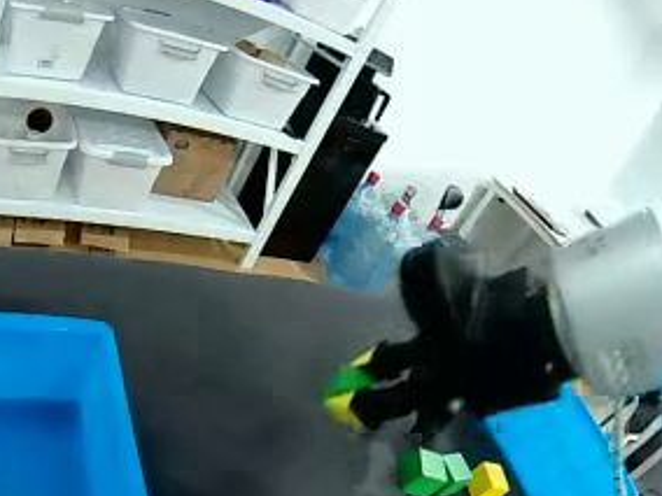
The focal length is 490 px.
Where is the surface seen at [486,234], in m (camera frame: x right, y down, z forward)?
(1.033, -0.132, 3.179)

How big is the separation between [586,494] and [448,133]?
245.7cm

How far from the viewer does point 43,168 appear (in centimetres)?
128.7

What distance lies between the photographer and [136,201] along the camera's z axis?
1.525m

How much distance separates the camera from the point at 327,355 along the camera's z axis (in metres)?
0.482

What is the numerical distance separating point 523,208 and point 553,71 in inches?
36.26

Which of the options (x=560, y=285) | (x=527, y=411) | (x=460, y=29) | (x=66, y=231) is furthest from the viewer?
(x=460, y=29)

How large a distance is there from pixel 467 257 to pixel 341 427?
20.0 cm

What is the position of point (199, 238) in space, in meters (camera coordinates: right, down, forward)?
(-0.509, -0.044, 1.880)

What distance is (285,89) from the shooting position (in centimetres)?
155.2

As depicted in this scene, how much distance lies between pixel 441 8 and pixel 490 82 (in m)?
0.551

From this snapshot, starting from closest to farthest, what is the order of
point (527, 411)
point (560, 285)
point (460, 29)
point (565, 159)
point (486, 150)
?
point (560, 285) < point (527, 411) < point (460, 29) < point (486, 150) < point (565, 159)

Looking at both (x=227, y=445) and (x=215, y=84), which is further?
(x=215, y=84)

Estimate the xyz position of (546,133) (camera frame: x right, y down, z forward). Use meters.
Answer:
(1.427, -0.807, 2.968)

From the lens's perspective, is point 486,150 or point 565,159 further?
point 565,159

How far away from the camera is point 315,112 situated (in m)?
1.741

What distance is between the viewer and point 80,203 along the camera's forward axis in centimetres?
142.3

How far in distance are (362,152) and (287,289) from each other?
4.889ft

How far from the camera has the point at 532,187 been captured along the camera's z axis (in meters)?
3.183

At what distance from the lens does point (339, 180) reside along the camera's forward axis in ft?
6.492

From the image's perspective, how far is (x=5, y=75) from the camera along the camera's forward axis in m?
1.082

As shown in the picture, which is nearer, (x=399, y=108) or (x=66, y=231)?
(x=66, y=231)

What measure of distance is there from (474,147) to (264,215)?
5.094 ft
